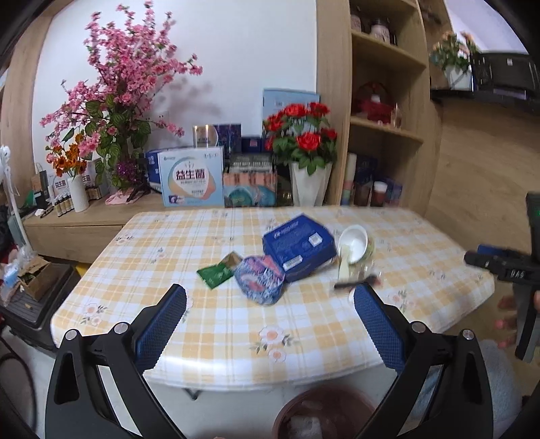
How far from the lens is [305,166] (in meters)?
0.679

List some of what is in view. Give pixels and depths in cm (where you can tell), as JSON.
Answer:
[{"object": "brown bin", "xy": [324, 416]}, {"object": "tipped green paper bowl", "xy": [354, 242], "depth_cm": 46.4}, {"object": "green sachet", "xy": [215, 273], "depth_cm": 41.4}, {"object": "blue box", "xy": [299, 245], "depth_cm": 43.9}, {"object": "crumpled blue-pink wrapper", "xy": [259, 281], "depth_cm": 38.6}]

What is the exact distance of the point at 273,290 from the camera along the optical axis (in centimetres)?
36.0

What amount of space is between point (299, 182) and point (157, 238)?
0.542m

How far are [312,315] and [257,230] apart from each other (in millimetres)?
322

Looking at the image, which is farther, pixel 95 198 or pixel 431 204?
pixel 95 198

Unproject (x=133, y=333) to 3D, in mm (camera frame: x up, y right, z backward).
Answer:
(-44, -55, -62)

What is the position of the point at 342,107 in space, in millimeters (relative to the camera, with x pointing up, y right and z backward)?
(436, 277, -654)

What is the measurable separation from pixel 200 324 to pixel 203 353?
5.8 cm

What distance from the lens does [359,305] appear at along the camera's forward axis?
4.03 inches

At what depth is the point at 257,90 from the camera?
35.06 inches

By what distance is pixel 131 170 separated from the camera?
86.9 centimetres

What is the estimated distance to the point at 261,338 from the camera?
295mm

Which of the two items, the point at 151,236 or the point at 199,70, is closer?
the point at 151,236

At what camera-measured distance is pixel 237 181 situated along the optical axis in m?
0.736

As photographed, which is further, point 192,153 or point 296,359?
point 192,153

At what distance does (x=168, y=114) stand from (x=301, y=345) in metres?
1.142

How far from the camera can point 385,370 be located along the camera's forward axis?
57.8cm
